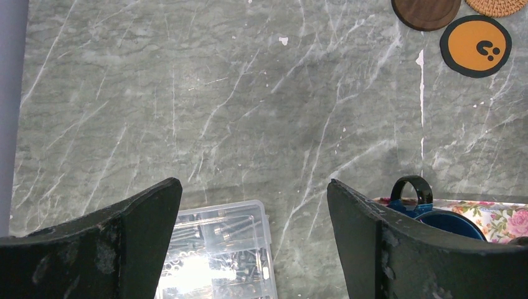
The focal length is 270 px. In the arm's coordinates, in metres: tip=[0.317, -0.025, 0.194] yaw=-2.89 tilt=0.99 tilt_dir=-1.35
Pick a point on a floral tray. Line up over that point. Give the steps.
Floral tray: at (499, 218)
Going straight down, the gripper lands at: (252, 180)
Offset right in the image ≈ 0.309 m
Offset up in the image ≈ -0.045 m
Image right, in the arm's axes = (cos(yaw), sin(yaw)) = (cos(-2.89), sin(-2.89)) = (-0.969, -0.249)
Image up, in the arm's axes = (-sin(yaw), cos(yaw)) = (0.249, -0.969)
Move = offset right * image right + offset up * image up = 0.309 * (-0.969, -0.249) + (-0.045) * (0.249, -0.969) = (-0.311, -0.033) m
New position = tip + move = (0.317, -0.025) + (-0.311, -0.033) = (0.006, -0.058) m
Distance to move = sqrt((-0.311)^2 + (-0.033)^2) = 0.313 m
Lined up to begin with (within 0.02 m)? 0.313 >= 0.02, so no
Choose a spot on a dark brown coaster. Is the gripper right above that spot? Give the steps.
Dark brown coaster: at (426, 15)
Going straight down, the gripper lands at: (252, 180)
Offset right in the image ≈ 0.221 m
Offset up in the image ≈ 0.213 m
Image right, in the arm's axes = (cos(yaw), sin(yaw)) = (cos(-2.89), sin(-2.89)) = (-0.969, -0.249)
Image up, in the arm's axes = (-sin(yaw), cos(yaw)) = (0.249, -0.969)
Move = offset right * image right + offset up * image up = 0.221 * (-0.969, -0.249) + 0.213 * (0.249, -0.969) = (-0.161, -0.261) m
New position = tip + move = (0.317, -0.025) + (-0.161, -0.261) = (0.156, -0.286) m
Distance to move = sqrt((-0.161)^2 + (-0.261)^2) = 0.307 m
Lined up (within 0.02 m)? 0.307 >= 0.02, so no
